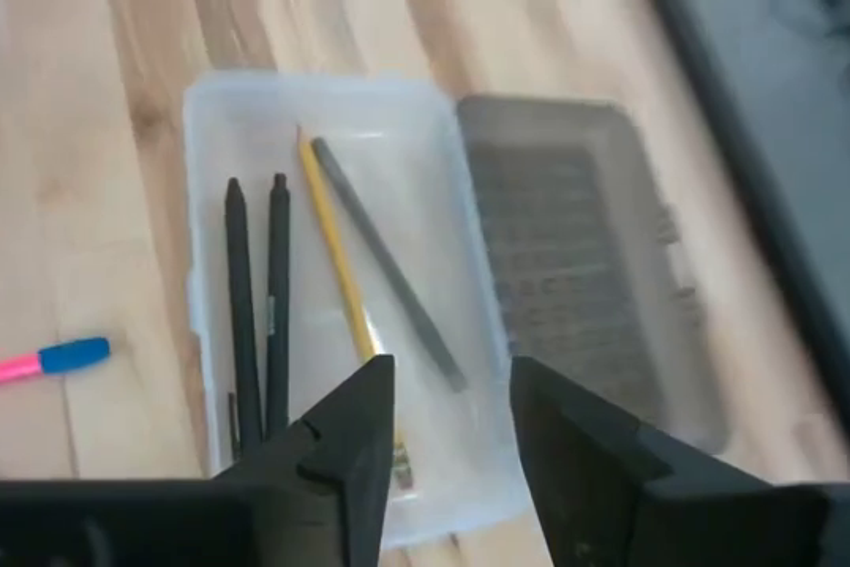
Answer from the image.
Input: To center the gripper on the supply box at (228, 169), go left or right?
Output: left
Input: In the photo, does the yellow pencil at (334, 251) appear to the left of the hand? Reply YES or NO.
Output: YES
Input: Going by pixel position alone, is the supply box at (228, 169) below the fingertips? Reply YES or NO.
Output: NO
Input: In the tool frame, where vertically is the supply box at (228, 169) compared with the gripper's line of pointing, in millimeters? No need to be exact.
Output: up by 20 millimetres
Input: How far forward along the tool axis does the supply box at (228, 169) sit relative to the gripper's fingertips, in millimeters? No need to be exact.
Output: 167 millimetres
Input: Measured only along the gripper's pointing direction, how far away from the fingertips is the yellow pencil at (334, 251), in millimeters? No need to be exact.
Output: 151 millimetres
